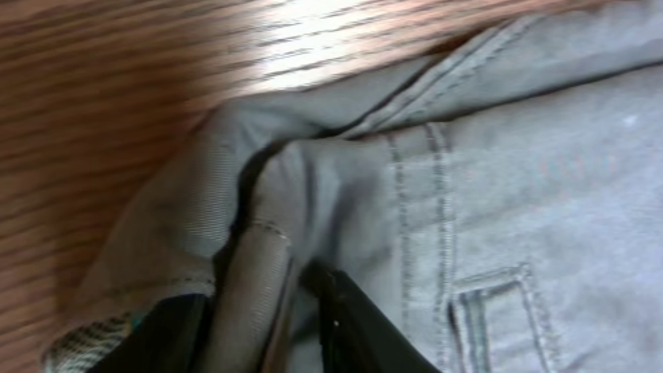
Straight-line distance from the fingertips of the gripper to the grey garment located at (478, 172): greater than 0.03 metres?
a. No
b. Yes
b
In a straight line, is the stitched pocket more than 0.1 metres from where the gripper's fingertips are?
a. Yes
b. No
b
